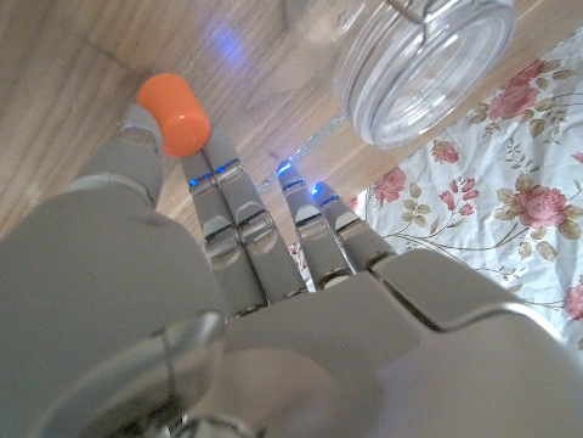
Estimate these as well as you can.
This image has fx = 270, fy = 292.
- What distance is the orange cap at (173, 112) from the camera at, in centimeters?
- ~11.8 centimeters.
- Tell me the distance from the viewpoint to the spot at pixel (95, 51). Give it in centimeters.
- ~12.6 centimeters.
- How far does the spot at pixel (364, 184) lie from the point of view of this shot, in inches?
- ~19.4 inches.
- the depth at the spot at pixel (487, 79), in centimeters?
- ~38.6 centimeters.
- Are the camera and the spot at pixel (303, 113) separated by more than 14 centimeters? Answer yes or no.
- Yes.
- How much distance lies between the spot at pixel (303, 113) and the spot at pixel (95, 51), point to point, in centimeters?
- ~15.3 centimeters.
